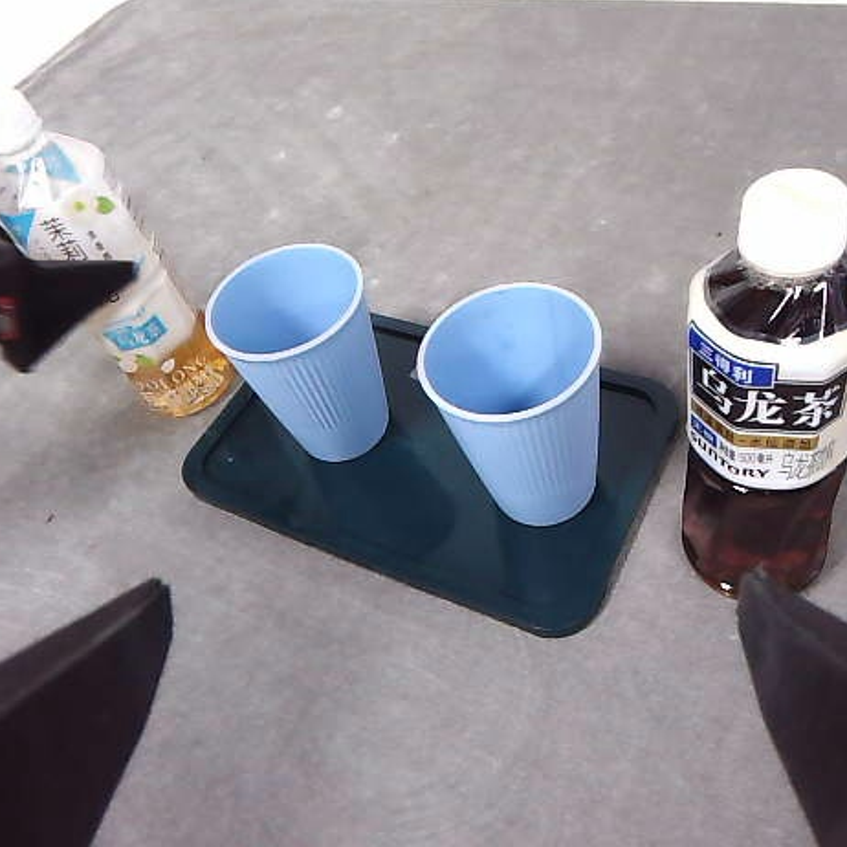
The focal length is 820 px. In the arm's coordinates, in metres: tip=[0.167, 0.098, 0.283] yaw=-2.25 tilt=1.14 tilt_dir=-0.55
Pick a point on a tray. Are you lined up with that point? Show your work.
Tray: at (406, 519)
Spot straight below the gripper: below the image
Offset right in the image ≈ -0.092 m
Offset up in the image ≈ 0.195 m
Image right, in the arm's axes = (cos(yaw), sin(yaw)) = (cos(-2.25), sin(-2.25)) = (-0.628, -0.778)
Image up, in the arm's axes = (-sin(yaw), cos(yaw)) = (0.778, -0.628)
Move = offset right * image right + offset up * image up = -0.092 * (-0.628, -0.778) + 0.195 * (0.778, -0.628) = (0.209, -0.051) m
Goal = tip + move = (0.167, 0.098) + (0.209, -0.051) = (0.376, 0.047) m
Distance to move = sqrt(0.209^2 + (-0.051)^2) = 0.215 m
Lined up (within 0.02 m)? 0.215 >= 0.02, so no
